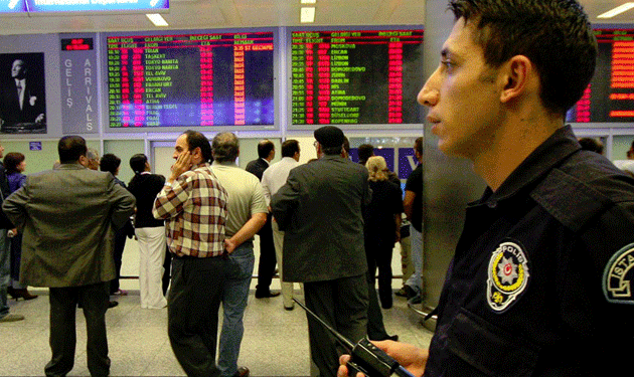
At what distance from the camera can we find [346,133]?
7.12 metres

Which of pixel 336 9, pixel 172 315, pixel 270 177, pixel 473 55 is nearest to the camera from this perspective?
pixel 473 55

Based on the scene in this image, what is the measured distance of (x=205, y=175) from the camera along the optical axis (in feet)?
9.13

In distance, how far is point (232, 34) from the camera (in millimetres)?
7062

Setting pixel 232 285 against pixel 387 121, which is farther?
pixel 387 121

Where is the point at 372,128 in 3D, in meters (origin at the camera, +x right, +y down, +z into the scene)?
(0.84, -0.91, 7.11)

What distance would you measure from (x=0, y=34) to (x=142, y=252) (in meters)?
4.97

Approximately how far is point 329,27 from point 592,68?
21.3ft

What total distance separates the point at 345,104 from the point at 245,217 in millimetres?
4077

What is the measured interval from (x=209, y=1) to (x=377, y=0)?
2.07m

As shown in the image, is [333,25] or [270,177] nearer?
[270,177]

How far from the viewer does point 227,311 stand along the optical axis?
3.16 m

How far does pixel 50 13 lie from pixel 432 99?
3.95 meters

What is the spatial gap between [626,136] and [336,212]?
20.3ft

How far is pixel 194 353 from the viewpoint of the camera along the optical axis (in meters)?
2.72

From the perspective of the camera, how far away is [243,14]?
6406 millimetres

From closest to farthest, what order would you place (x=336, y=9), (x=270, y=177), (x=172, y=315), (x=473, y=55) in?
(x=473, y=55) < (x=172, y=315) < (x=270, y=177) < (x=336, y=9)

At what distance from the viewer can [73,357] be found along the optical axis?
3135mm

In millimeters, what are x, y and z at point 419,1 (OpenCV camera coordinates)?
(1265, -2318, 5844)

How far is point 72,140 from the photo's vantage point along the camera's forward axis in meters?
3.12

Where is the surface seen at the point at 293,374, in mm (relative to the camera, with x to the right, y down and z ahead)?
(-165, 1295, 3283)

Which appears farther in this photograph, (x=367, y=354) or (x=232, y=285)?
(x=232, y=285)

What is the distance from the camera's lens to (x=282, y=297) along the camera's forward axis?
201 inches
